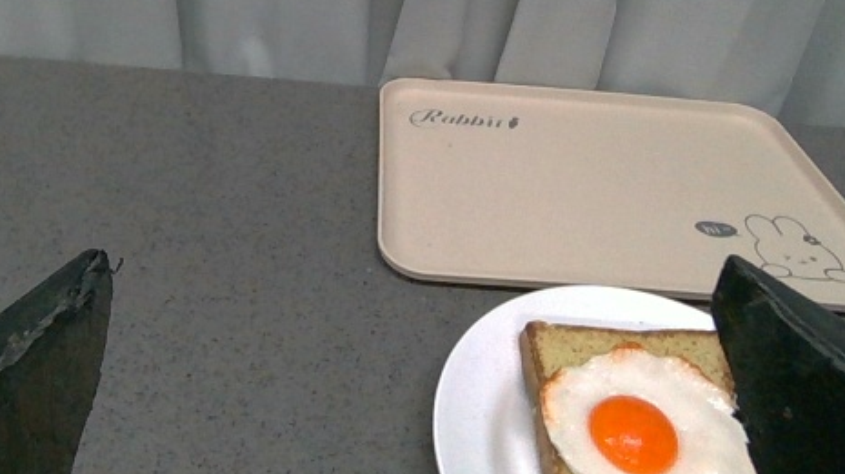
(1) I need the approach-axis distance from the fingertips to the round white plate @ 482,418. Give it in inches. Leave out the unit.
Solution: 6.9
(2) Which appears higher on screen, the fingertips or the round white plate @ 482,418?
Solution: the fingertips
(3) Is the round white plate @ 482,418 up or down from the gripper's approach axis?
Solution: down
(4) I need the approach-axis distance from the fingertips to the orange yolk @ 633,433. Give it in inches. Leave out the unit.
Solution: 6.2
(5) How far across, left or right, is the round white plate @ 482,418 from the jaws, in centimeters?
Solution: 6.5 right
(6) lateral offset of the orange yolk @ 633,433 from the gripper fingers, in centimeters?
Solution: 13.5 right
